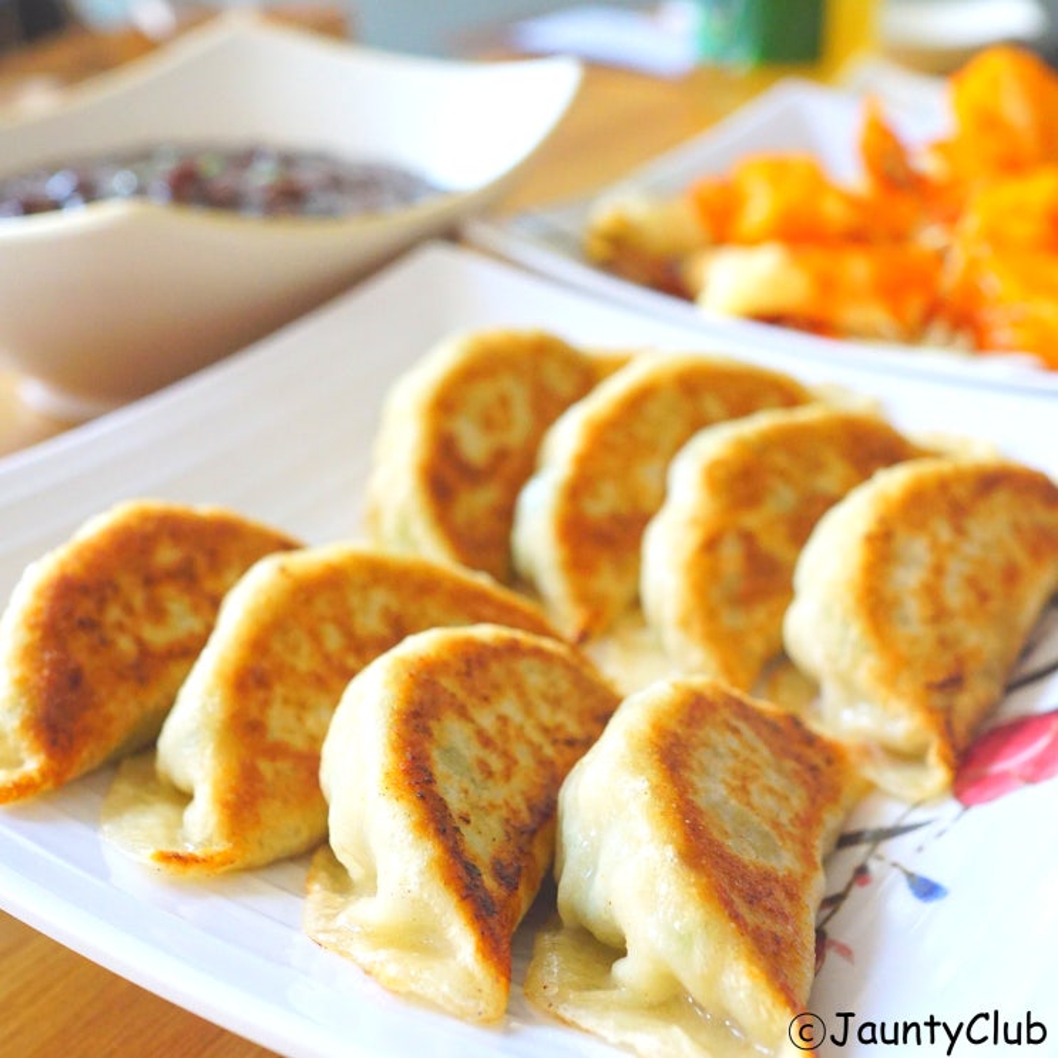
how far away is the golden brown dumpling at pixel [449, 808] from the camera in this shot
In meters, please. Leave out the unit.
0.336
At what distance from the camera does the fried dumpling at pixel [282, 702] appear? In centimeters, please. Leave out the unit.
36.8
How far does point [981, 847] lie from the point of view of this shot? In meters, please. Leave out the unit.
0.355
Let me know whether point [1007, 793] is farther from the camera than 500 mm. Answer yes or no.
no
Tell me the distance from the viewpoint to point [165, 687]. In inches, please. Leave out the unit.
14.9
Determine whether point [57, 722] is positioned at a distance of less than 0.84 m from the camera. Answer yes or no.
yes
